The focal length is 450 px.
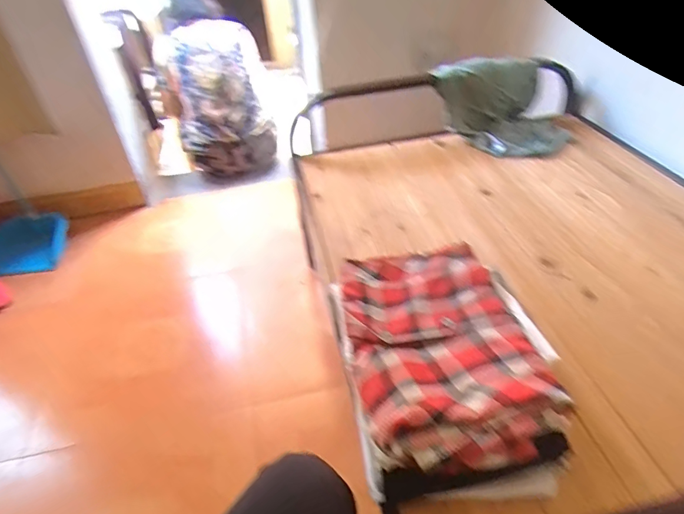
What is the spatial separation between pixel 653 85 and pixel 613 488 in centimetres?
101.5

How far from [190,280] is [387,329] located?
42.60 inches

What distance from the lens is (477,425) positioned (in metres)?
0.46

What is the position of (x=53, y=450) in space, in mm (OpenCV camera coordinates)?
(-646, 431, 1001)

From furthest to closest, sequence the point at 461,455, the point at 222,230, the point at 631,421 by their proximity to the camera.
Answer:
the point at 222,230 > the point at 631,421 > the point at 461,455

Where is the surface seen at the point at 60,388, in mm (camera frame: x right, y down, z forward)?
(-718, 335, 1144)

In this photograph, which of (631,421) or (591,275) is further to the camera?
(591,275)

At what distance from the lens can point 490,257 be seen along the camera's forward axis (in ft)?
2.62

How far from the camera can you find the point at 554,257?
31.31 inches

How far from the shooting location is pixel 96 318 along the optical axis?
1.35 m

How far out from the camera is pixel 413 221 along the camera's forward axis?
891mm

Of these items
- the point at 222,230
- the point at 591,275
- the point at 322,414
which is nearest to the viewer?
the point at 591,275

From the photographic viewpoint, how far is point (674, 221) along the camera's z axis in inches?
32.48

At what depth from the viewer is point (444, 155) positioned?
109.0cm

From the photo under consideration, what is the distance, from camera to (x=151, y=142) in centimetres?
213.0

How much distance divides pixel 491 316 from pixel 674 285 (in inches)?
14.16

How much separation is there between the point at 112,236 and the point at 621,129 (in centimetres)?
165.1

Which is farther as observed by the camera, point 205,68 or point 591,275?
point 205,68

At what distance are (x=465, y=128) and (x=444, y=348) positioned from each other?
0.82 metres

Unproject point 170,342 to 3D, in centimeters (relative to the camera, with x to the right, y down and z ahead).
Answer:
(-47.7, 23.8, 124.5)

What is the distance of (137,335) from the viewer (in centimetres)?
125.4

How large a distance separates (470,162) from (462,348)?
627 millimetres

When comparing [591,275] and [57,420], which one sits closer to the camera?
[591,275]
